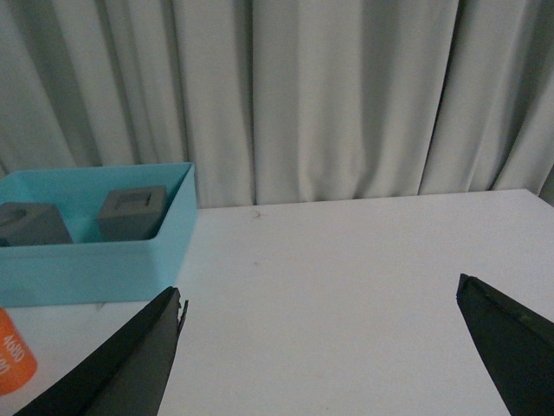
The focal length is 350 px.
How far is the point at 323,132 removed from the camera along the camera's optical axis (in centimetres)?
61.8

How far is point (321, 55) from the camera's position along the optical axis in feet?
1.78

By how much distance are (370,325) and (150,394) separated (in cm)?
38.2

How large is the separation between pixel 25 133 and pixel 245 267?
1.415 feet

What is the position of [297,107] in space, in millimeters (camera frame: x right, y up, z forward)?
(33, 174, 571)

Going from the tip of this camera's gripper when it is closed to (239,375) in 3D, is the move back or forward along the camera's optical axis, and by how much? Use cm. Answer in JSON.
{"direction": "forward", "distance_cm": 26.7}

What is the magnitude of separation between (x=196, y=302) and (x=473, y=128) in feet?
1.80

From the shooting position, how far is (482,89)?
1.855 ft

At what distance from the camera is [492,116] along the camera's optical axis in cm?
60.5

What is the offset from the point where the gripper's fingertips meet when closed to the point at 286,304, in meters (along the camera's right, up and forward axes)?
(0.005, -0.099, 0.354)

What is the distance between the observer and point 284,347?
0.40 m

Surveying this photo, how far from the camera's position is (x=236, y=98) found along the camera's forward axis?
1.880ft

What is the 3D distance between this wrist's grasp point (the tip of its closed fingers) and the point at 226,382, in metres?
0.31

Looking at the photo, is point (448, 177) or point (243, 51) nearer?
point (243, 51)

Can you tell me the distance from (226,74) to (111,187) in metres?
0.29

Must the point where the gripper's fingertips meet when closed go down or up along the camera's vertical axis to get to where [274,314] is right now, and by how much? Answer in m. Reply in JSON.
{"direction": "down", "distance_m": 0.108}

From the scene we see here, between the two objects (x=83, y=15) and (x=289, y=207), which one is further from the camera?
(x=289, y=207)

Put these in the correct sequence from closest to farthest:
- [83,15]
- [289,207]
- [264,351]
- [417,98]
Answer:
[264,351] < [83,15] < [417,98] < [289,207]

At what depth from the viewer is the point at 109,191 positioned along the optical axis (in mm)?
560

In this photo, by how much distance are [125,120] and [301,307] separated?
418mm

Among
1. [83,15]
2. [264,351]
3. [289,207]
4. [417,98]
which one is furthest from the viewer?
[289,207]

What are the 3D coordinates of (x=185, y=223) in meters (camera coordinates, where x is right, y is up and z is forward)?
(-0.146, -0.018, 0.549)

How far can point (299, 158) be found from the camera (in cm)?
62.7

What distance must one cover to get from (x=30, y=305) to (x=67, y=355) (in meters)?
0.12

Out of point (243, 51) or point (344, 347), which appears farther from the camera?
point (243, 51)

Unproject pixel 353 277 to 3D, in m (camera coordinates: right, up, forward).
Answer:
(0.110, -0.094, 0.496)

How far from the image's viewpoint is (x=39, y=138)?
57.4 centimetres
